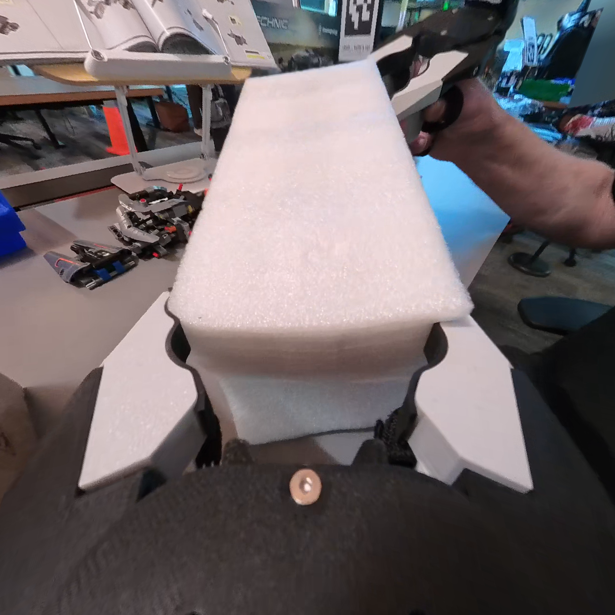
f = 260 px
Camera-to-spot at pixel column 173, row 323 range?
98 millimeters.

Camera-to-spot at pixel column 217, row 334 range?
101 millimeters.

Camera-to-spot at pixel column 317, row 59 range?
687 millimeters.

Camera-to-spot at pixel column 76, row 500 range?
51 millimeters.

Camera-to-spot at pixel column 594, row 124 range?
1403 millimeters.

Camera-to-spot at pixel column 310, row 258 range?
111 millimeters.

